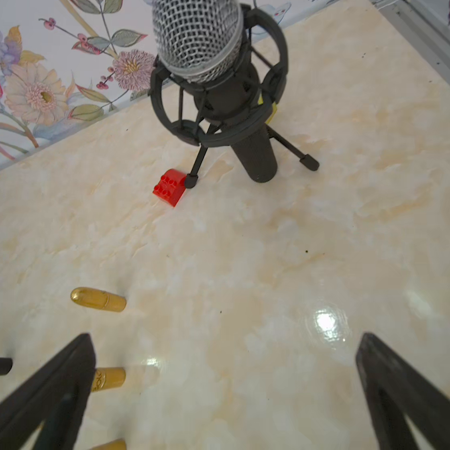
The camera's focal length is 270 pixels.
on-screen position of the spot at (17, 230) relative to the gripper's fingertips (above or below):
Above.
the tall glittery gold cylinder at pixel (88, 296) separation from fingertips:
24.2 cm.
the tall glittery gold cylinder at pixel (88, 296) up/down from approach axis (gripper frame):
12.4 cm down.
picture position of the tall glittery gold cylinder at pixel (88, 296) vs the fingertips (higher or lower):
Higher.
